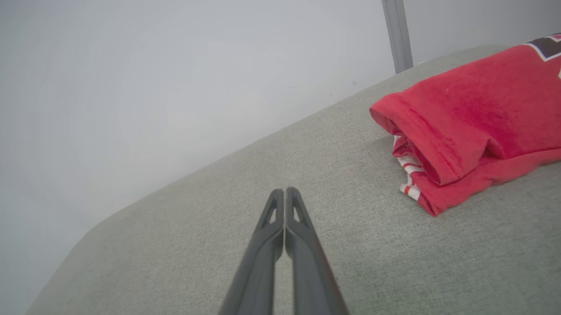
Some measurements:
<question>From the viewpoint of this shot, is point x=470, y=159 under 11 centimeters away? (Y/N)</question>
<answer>N</answer>
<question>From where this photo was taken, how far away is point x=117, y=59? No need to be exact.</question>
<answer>49 centimeters</answer>
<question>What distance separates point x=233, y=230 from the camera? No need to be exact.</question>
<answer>27 centimeters</answer>
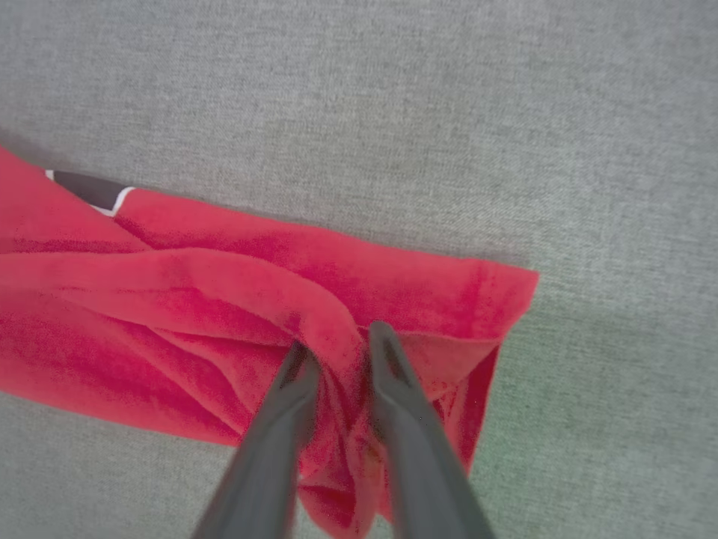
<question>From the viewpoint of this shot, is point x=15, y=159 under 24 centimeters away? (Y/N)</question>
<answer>Y</answer>
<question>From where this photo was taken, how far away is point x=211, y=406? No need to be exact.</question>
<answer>13 centimeters</answer>
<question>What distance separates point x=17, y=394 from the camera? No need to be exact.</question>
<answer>14 centimeters</answer>
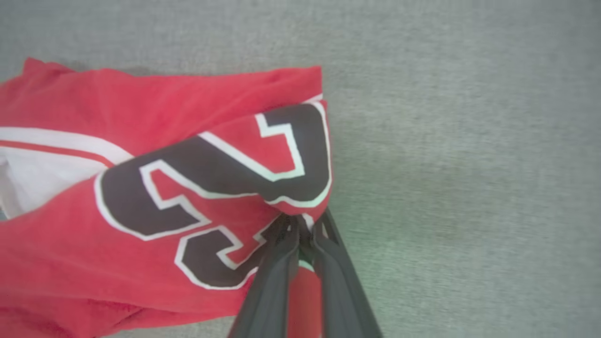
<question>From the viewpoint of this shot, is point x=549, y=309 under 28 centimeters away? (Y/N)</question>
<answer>Y</answer>
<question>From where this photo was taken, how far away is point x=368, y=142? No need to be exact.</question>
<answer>14 centimeters</answer>
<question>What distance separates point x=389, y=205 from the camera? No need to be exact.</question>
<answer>14 centimeters</answer>
